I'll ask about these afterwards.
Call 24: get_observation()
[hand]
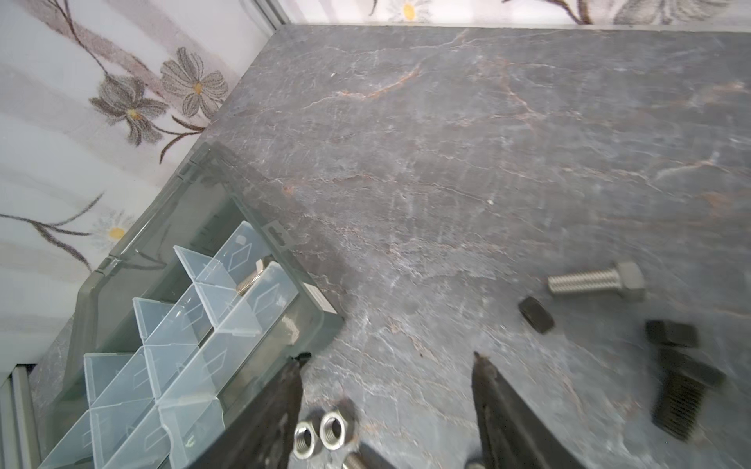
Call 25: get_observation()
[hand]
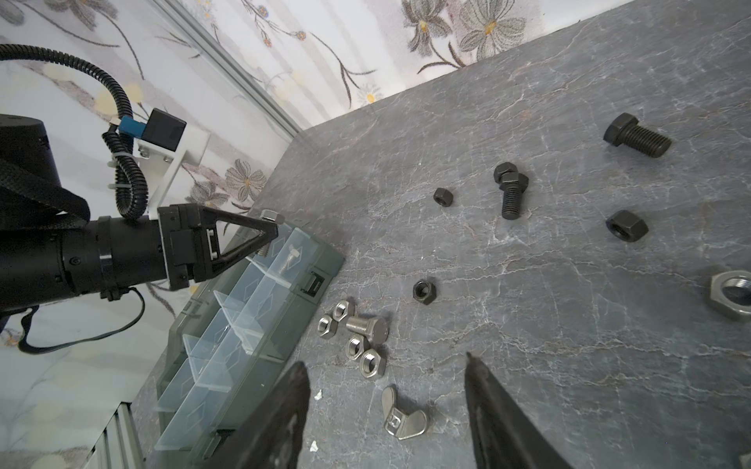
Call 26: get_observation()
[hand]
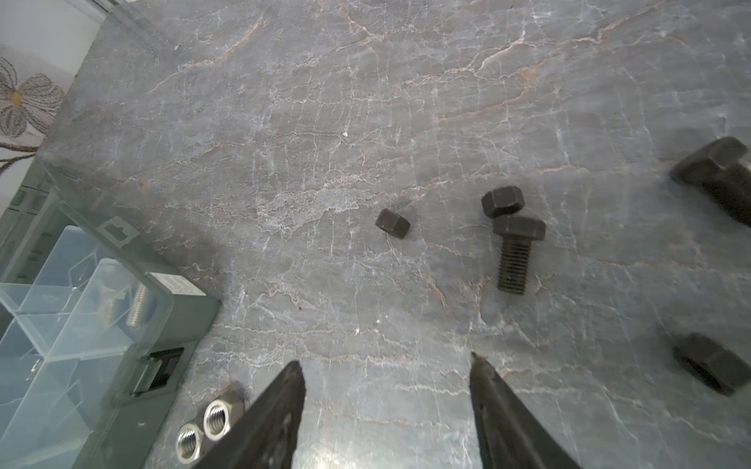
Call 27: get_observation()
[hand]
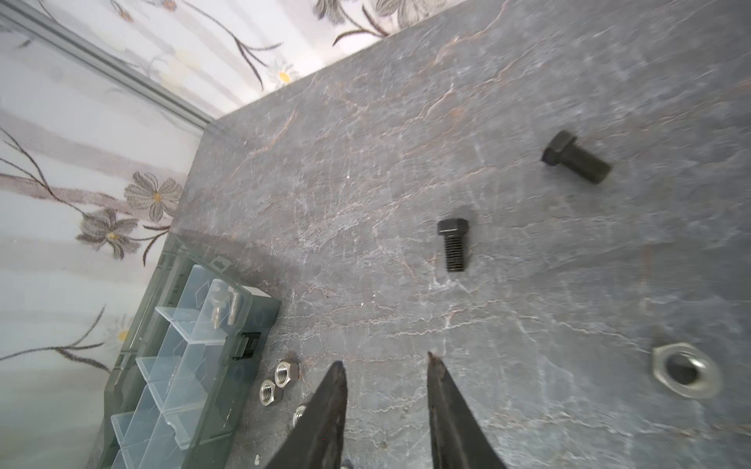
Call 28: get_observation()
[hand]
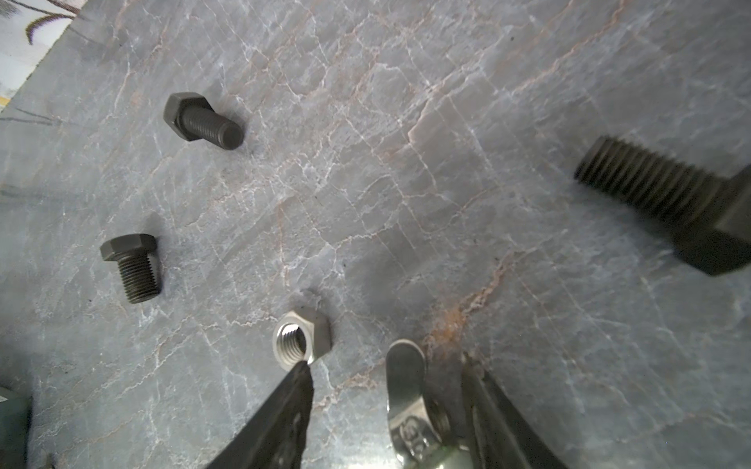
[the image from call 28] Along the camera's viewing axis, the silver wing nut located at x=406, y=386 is 9.8 cm out.
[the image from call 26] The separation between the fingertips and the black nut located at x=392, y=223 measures 9.1 cm.
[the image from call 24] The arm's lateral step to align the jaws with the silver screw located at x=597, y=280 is 15.0 cm to the right.
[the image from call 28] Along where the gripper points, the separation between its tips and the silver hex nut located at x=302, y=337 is 2.8 cm.
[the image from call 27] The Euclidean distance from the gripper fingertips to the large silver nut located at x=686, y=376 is 16.6 cm.
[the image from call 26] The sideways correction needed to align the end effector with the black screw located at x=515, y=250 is 7.3 cm to the right.
